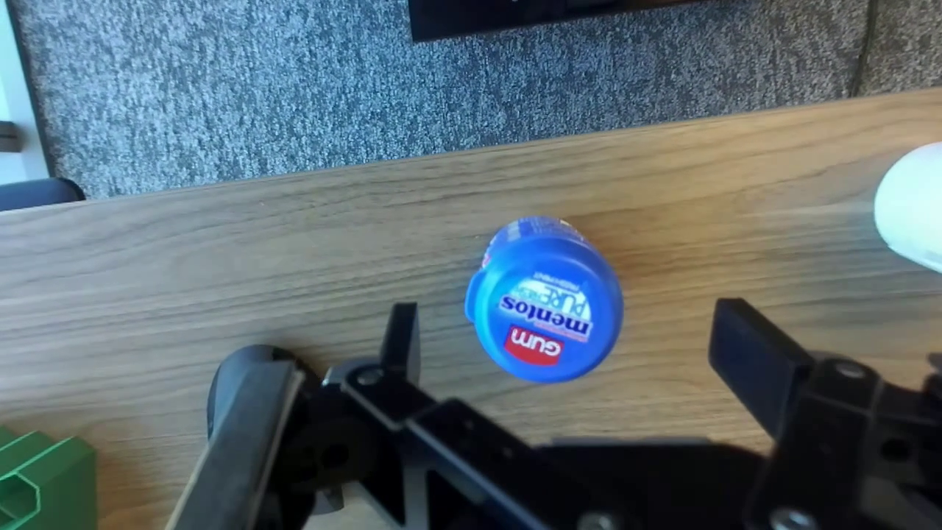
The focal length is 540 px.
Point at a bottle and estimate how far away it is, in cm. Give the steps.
Pixel: (544, 317)
Endpoints: (490, 356), (596, 250)
Size in the image = sqrt((596 - 490)**2 + (356 - 250)**2) = 150 px
Real size ~ 5.4 cm
Distance = focal length * real size / size in the image = 540 * 5.4 / 150 = 19.4 cm
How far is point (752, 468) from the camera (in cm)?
9.1
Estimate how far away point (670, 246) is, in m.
0.281
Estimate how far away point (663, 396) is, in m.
0.296
